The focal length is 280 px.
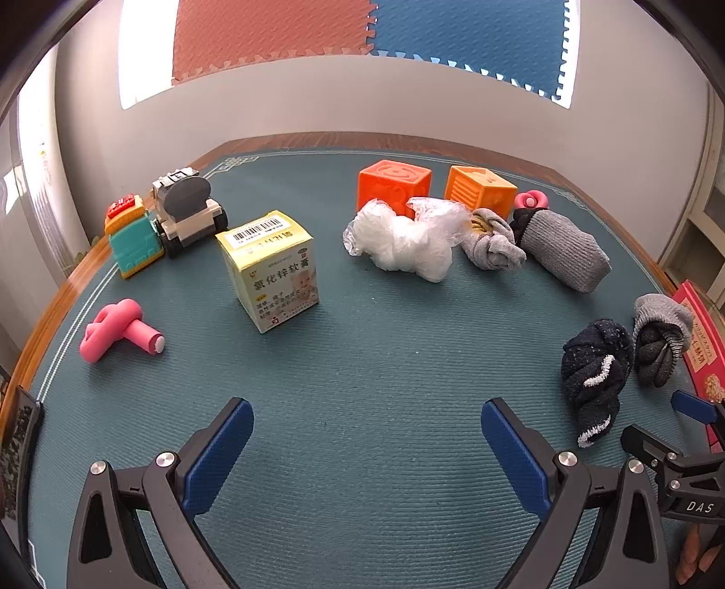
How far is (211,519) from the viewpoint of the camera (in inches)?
3.55

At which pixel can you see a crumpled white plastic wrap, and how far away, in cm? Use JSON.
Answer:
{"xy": [403, 240], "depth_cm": 18.0}

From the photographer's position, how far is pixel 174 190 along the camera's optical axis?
17.8 cm

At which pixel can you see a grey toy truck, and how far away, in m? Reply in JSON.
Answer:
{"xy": [186, 211], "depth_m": 0.200}

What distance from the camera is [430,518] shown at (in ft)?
0.329

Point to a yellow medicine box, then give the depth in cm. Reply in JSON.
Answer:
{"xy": [270, 267], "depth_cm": 14.0}

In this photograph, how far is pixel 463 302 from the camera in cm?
19.5

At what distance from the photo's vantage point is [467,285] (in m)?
0.208

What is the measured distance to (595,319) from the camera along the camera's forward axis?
19.3 centimetres

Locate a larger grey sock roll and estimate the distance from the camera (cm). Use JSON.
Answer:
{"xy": [561, 249], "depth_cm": 20.1}

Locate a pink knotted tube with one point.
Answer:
(120,331)

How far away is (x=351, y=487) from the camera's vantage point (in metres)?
0.110

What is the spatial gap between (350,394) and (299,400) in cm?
2.7

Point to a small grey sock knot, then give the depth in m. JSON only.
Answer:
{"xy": [491, 240], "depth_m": 0.195}

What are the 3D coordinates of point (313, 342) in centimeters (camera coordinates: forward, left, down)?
(16.5, 3.1, 1.5)

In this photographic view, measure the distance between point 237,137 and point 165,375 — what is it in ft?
2.504

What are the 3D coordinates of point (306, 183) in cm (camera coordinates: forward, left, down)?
(33.5, 8.0, -17.9)

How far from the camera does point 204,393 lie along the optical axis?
0.446 ft

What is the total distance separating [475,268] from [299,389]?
0.567ft

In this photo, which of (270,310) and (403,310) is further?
(403,310)

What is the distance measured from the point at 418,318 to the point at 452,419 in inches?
2.82

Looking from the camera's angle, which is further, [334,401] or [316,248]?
[316,248]
